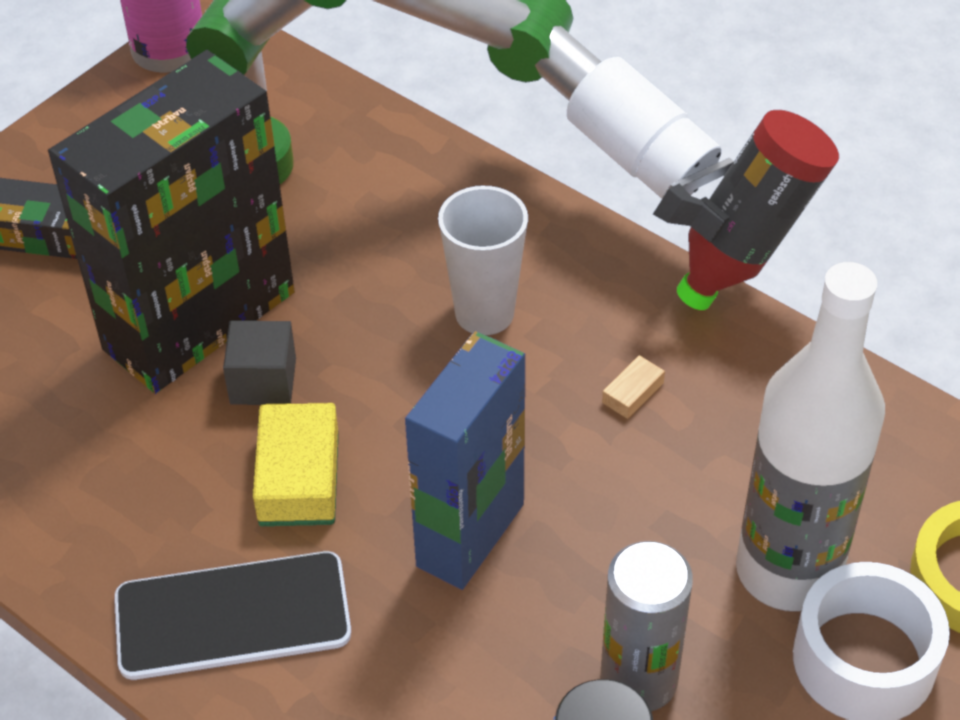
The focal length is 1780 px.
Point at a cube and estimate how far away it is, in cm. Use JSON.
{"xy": [259, 362], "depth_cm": 133.9}
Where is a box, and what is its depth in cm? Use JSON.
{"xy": [176, 217], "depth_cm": 128.3}
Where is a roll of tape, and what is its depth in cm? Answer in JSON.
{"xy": [887, 603], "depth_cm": 122.9}
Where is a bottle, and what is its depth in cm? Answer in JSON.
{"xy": [758, 203], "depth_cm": 132.8}
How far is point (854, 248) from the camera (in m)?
2.691
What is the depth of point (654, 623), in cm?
110.8
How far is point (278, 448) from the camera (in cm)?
130.0
